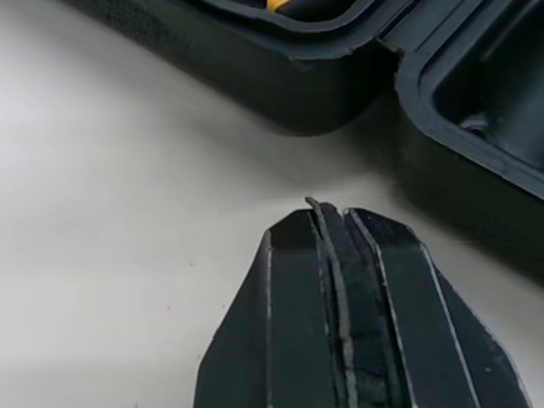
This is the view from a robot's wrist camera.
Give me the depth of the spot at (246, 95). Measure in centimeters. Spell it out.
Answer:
fourteen centimetres
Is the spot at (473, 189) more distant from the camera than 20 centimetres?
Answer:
no
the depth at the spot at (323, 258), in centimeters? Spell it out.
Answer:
seven centimetres
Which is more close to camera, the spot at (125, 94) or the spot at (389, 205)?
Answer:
the spot at (389, 205)
